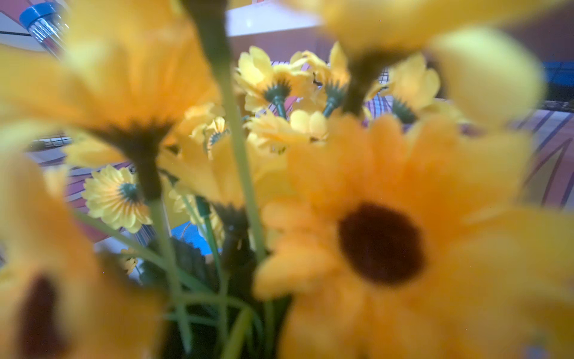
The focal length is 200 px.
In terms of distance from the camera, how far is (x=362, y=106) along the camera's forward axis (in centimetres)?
9.2

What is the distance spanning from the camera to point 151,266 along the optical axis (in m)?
0.08

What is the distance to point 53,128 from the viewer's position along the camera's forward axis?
71mm

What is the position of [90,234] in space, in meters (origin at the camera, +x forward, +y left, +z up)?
(0.063, 0.059, -0.016)

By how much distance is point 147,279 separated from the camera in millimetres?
76

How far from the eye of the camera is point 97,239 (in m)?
0.06

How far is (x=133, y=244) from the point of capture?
0.08m

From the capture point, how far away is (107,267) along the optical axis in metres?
0.06

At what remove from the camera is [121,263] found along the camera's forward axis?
0.06m

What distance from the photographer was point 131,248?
81 millimetres
